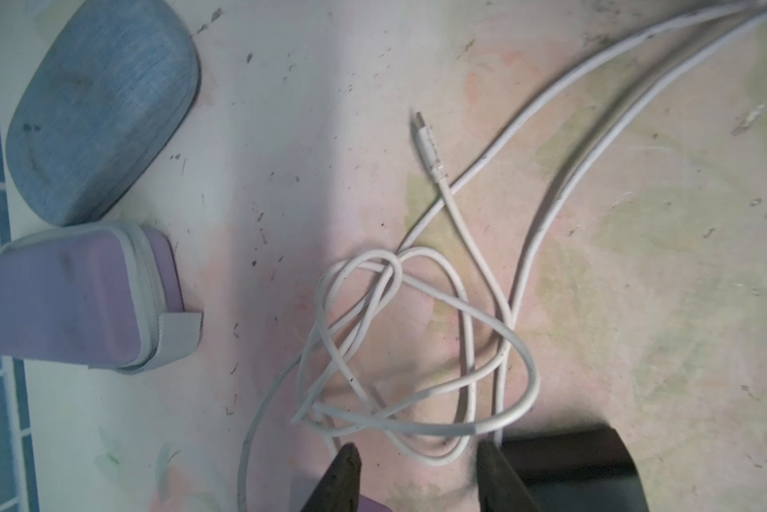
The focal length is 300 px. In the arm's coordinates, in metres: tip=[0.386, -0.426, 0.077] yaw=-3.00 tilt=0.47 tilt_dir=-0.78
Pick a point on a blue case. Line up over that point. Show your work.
Blue case: pixel (101, 106)
Spot straight below the gripper: (451, 371)
Offset right in the image ~ -0.178 m
Offset up in the image ~ 0.128 m
Image right, in the arm's axes = (cos(yaw), sin(yaw)) = (cos(-3.00), sin(-3.00)) = (-0.990, -0.141)
Image up, in the arm's axes = (-sin(yaw), cos(yaw)) = (0.141, -0.990)
Move = offset right * image right + offset up * image up = -0.178 * (-0.990, -0.141) + 0.128 * (0.141, -0.990) = (0.194, -0.102) m
New position = tip + move = (0.386, -0.426) + (0.194, -0.102) = (0.580, -0.528) m
Length of the move = sqrt(0.194**2 + (-0.102)**2) = 0.219 m
Lined up before moving (within 0.02 m)? 0.219 >= 0.02, so no
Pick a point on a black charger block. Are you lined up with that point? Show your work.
Black charger block: pixel (573, 472)
Spot straight below the gripper: (451, 371)
Offset right in the image ~ 0.053 m
Offset up in the image ~ -0.027 m
Image right, in the arm's axes = (cos(yaw), sin(yaw)) = (cos(-3.00), sin(-3.00)) = (-0.990, -0.141)
Image up, in the arm's axes = (-sin(yaw), cos(yaw)) = (0.141, -0.990)
Move = offset right * image right + offset up * image up = 0.053 * (-0.990, -0.141) + (-0.027) * (0.141, -0.990) = (-0.056, 0.019) m
New position = tip + move = (0.386, -0.426) + (-0.056, 0.019) = (0.330, -0.407) m
Length of the move = sqrt((-0.056)**2 + 0.019**2) = 0.059 m
Lined up (within 0.02 m)? 0.059 >= 0.02, so no
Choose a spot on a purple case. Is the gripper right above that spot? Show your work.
Purple case: pixel (83, 292)
Spot straight below the gripper: (451, 371)
Offset right in the image ~ -0.182 m
Offset up in the image ~ 0.039 m
Image right, in the arm's axes = (cos(yaw), sin(yaw)) = (cos(-3.00), sin(-3.00)) = (-0.990, -0.141)
Image up, in the arm's axes = (-sin(yaw), cos(yaw)) = (0.141, -0.990)
Move = offset right * image right + offset up * image up = -0.182 * (-0.990, -0.141) + 0.039 * (0.141, -0.990) = (0.186, -0.013) m
New position = tip + move = (0.386, -0.426) + (0.186, -0.013) = (0.572, -0.439) m
Length of the move = sqrt(0.186**2 + (-0.013)**2) = 0.186 m
Lined up (within 0.02 m)? 0.186 >= 0.02, so no
